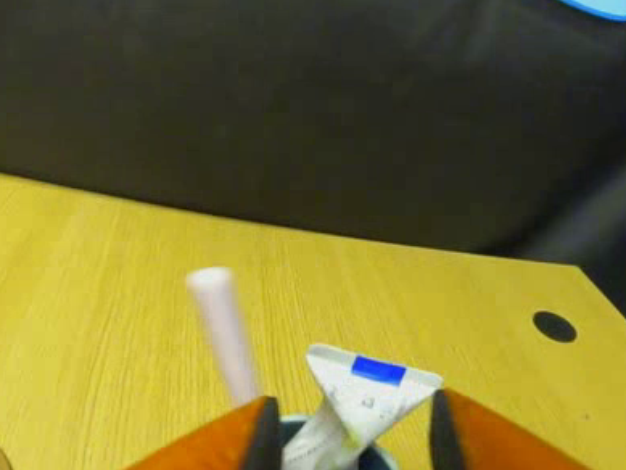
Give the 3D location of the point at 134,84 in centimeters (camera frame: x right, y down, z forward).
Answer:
(-16.0, -14.5, 41.6)

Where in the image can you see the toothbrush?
(226, 332)

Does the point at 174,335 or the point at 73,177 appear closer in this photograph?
the point at 174,335

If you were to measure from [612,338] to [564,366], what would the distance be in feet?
0.373

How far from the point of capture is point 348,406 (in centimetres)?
17.2

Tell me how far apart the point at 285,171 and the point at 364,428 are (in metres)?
0.365

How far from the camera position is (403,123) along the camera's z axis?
480 millimetres

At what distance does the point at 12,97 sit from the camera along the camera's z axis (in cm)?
40.1

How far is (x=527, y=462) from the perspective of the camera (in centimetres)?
10.2

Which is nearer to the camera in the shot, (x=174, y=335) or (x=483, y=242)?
(x=174, y=335)

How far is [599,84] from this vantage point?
0.485 meters

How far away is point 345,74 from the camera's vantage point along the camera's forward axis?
0.438 metres

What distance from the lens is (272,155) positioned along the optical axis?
48.4 cm

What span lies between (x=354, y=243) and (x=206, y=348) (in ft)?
0.791

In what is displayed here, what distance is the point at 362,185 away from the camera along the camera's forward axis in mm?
523

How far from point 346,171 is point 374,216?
0.074m

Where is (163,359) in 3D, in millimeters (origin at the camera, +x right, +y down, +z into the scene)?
(-110, 104, 356)

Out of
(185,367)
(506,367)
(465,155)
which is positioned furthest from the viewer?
(465,155)
